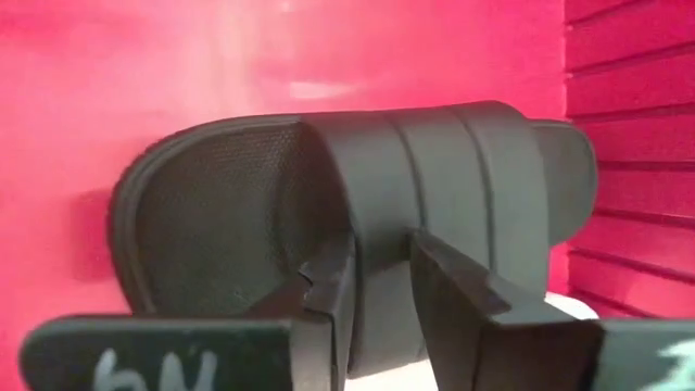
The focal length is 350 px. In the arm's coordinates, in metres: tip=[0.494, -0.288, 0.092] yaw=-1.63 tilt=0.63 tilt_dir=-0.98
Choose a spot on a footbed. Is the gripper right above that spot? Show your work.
Footbed: pixel (217, 217)
Going straight down, the gripper lands at: (381, 254)
Gap right in the image ≈ -0.041 m
Gap up in the image ≈ 0.011 m
Image right, in the arm's axes = (cos(yaw), sin(yaw)) = (cos(-1.63), sin(-1.63)) = (-0.059, -0.998)
Image up, in the arm's axes = (-sin(yaw), cos(yaw)) = (0.998, -0.059)
Move = gap right × image right + gap up × image up = -0.041 × (-0.059, -0.998) + 0.011 × (0.998, -0.059) = (0.013, 0.040) m
New position = tip + move = (0.494, -0.288) + (0.013, 0.040) = (0.507, -0.248) m
Distance to move = √(0.013² + 0.040²) = 0.042 m
Lined up (within 0.02 m)? 0.042 ≥ 0.02, so no
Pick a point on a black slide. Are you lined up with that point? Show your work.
Black slide: pixel (325, 196)
Going straight down, the gripper lands at: (381, 254)
Gap right in the image ≈ -0.013 m
Gap up in the image ≈ 0.018 m
Image right, in the arm's axes = (cos(yaw), sin(yaw)) = (cos(-1.63), sin(-1.63)) = (-0.059, -0.998)
Image up, in the arm's axes = (-sin(yaw), cos(yaw)) = (0.998, -0.059)
Move = gap right × image right + gap up × image up = -0.013 × (-0.059, -0.998) + 0.018 × (0.998, -0.059) = (0.019, 0.012) m
New position = tip + move = (0.494, -0.288) + (0.019, 0.012) = (0.513, -0.276) m
Distance to move = √(0.019² + 0.012²) = 0.022 m
Lined up (within 0.02 m)? 0.022 ≥ 0.02, so no
